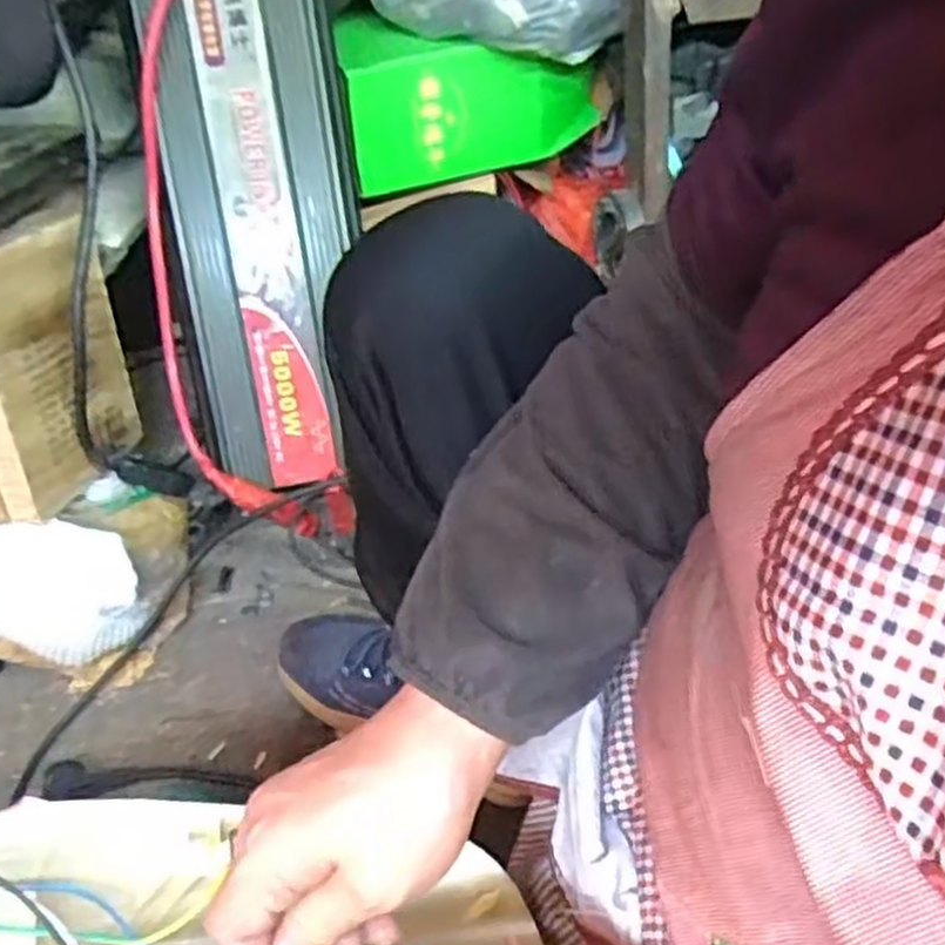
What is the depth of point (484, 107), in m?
0.956
